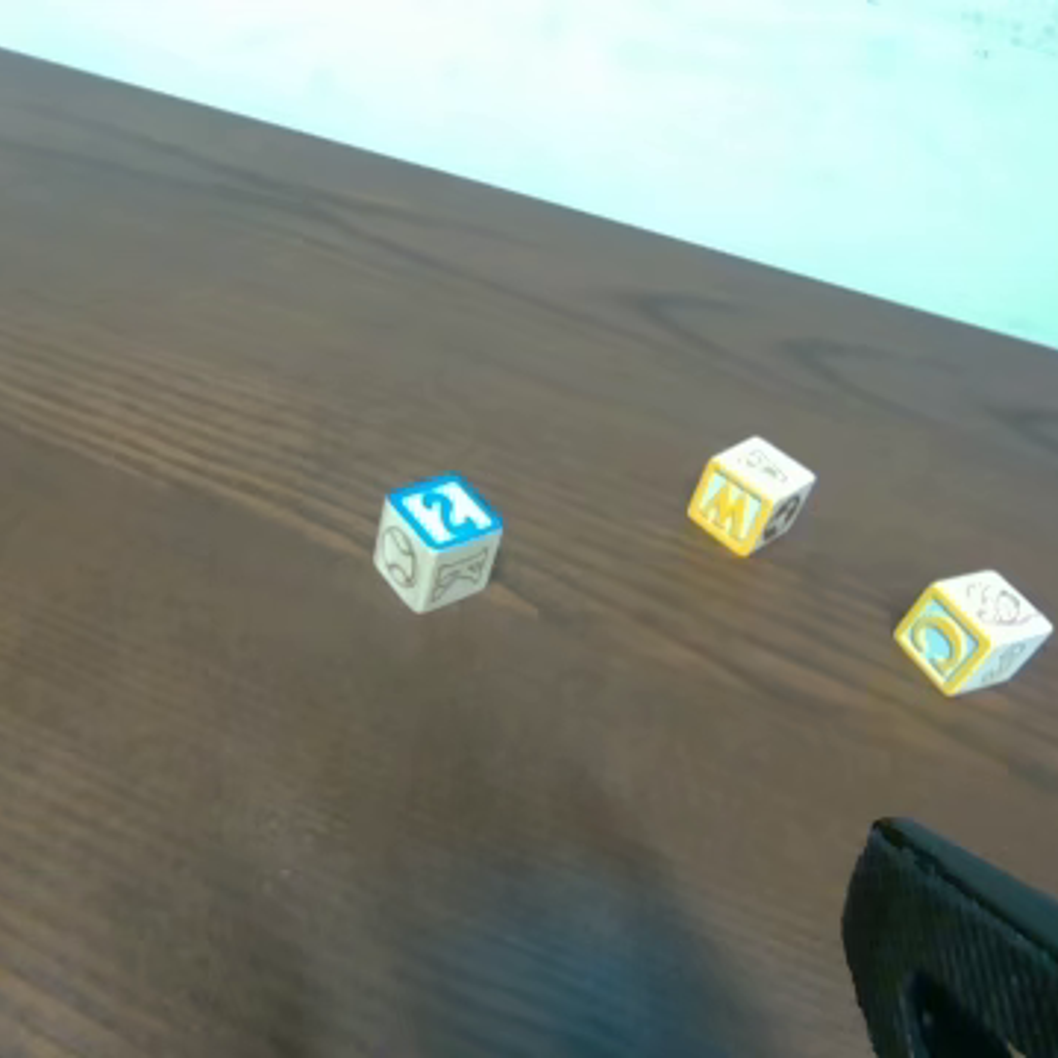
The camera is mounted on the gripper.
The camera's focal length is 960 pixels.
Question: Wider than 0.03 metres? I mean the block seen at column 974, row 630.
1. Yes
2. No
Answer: 1

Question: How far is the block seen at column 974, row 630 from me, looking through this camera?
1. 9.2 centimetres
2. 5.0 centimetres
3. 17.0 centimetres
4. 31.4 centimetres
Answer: 4

